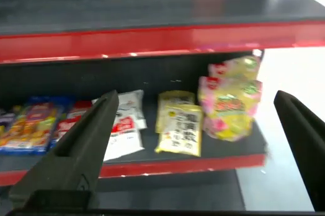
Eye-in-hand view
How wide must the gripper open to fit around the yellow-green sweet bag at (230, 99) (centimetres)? 15.1cm.
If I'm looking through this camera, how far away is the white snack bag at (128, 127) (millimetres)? 659mm.
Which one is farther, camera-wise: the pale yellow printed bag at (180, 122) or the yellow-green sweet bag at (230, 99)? The pale yellow printed bag.
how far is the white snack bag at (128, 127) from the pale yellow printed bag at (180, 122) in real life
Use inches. 6.8in.
